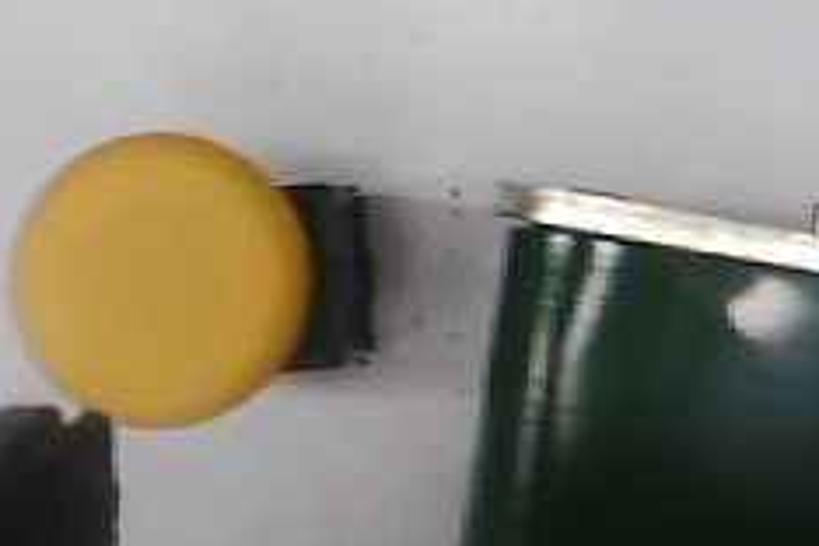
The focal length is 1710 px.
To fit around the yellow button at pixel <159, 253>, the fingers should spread 3.8 centimeters.
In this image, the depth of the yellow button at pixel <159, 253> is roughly 22.3 centimeters.
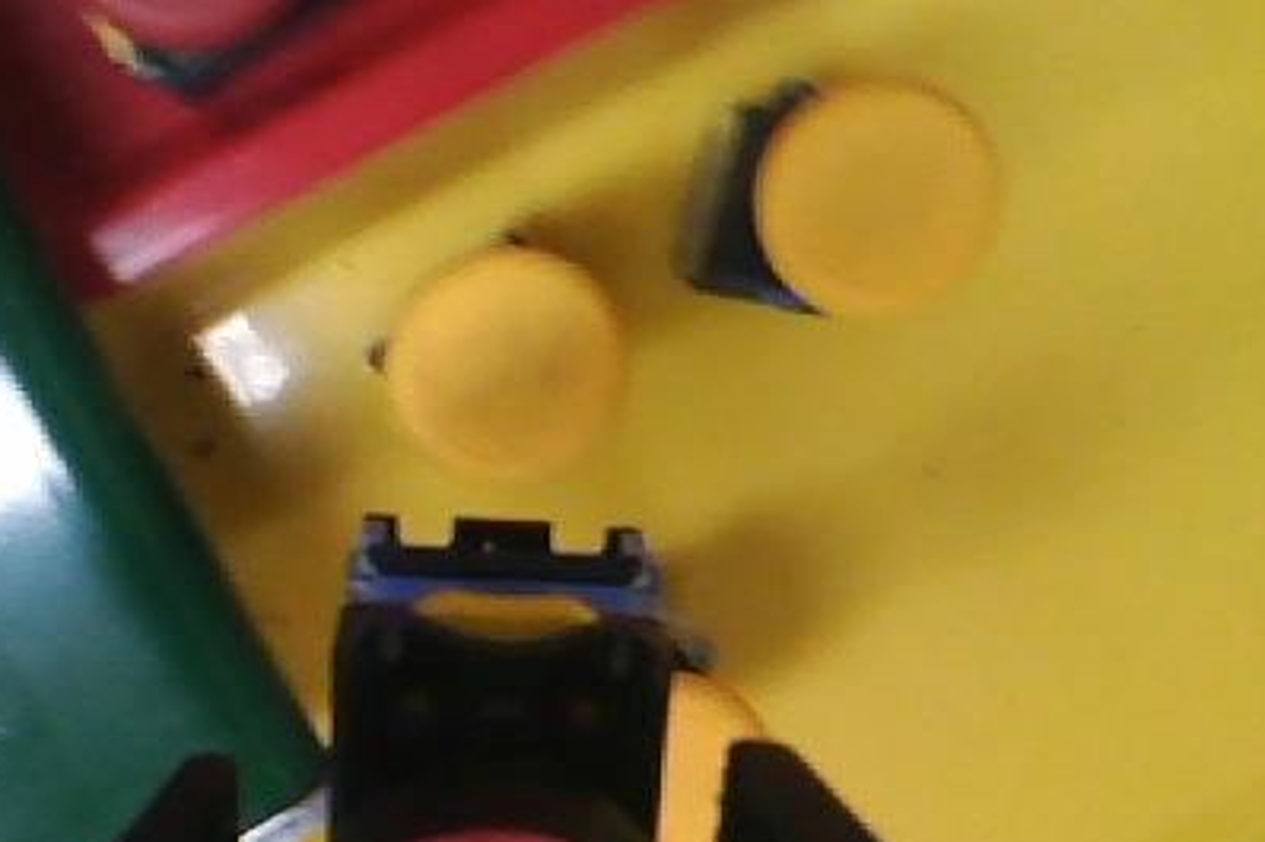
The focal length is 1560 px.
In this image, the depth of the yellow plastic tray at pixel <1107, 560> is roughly 33.1 centimeters.
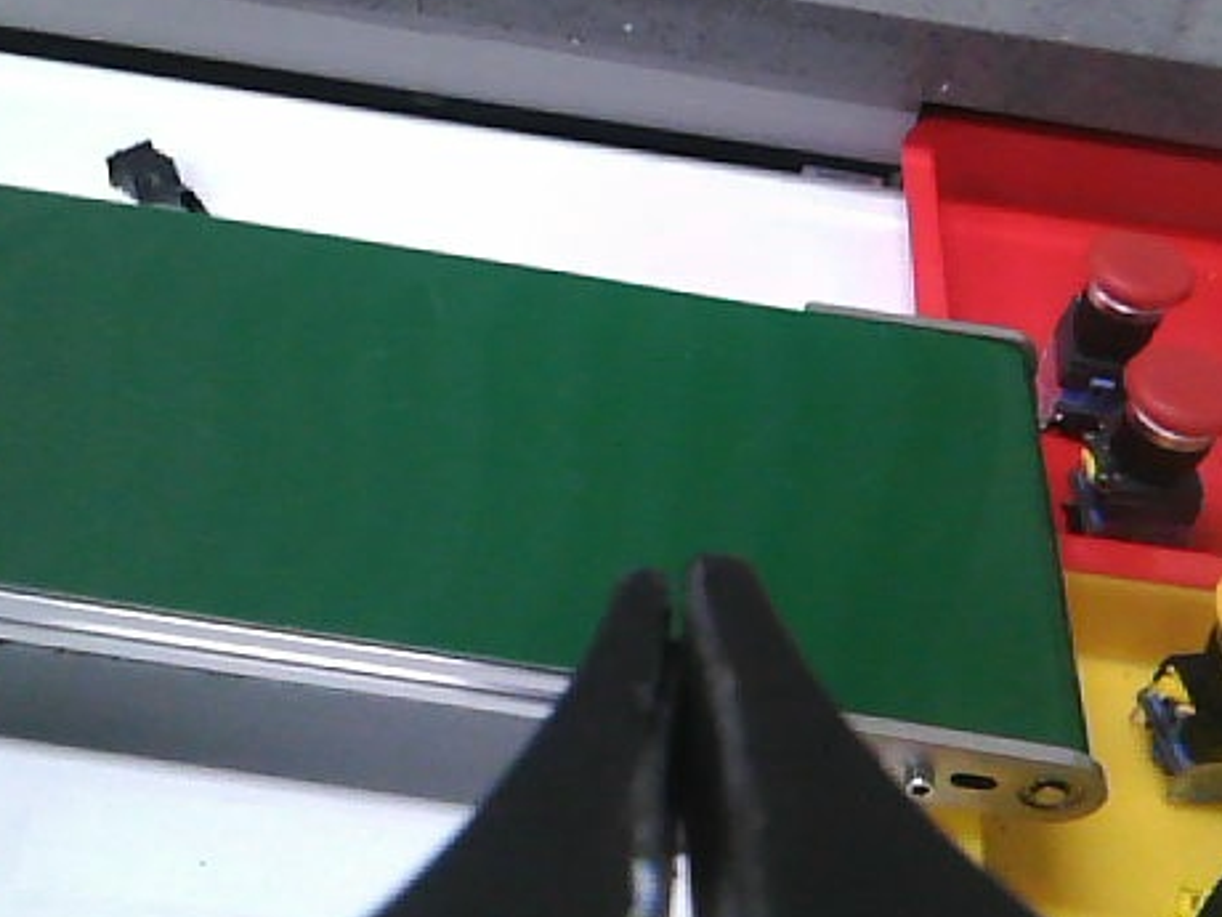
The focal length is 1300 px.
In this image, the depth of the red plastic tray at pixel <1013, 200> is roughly 60.8 centimeters.
